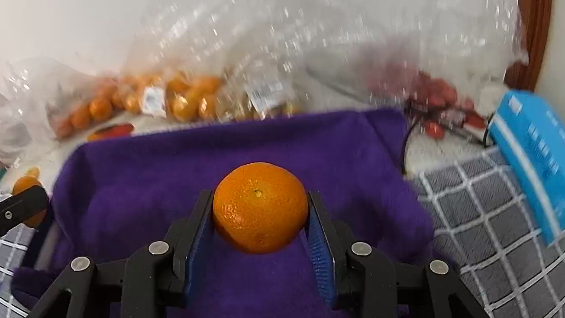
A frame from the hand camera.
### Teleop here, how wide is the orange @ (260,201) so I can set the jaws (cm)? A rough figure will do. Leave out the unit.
4

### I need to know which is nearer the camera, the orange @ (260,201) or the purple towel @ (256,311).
orange

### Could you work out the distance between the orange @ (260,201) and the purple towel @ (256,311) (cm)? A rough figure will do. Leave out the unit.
10

